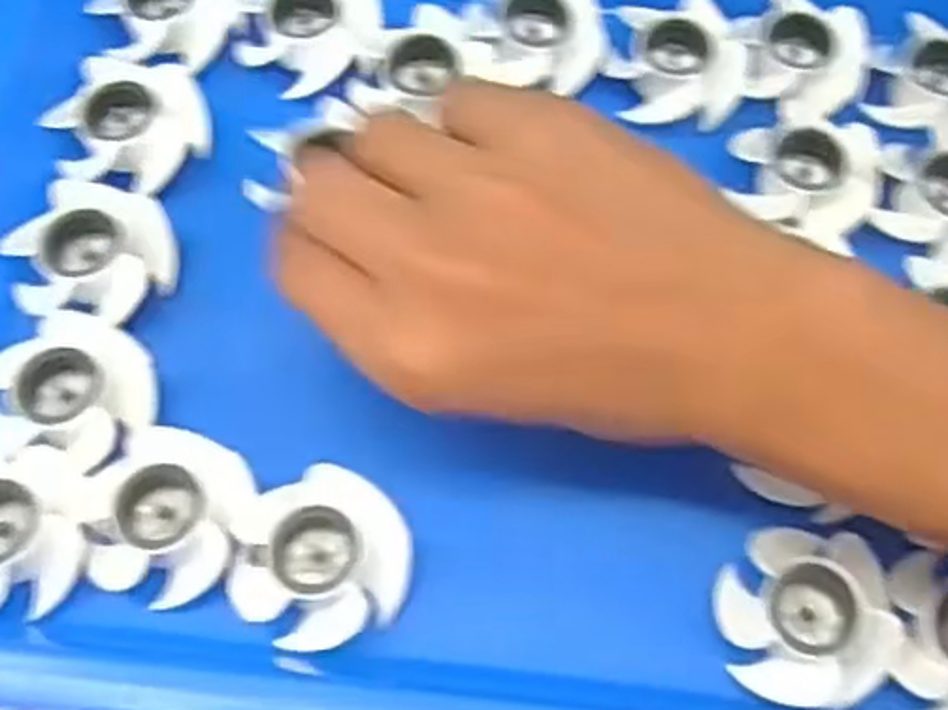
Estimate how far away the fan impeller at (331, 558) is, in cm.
30.2
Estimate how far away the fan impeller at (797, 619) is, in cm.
29.9
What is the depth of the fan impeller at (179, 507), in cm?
30.7
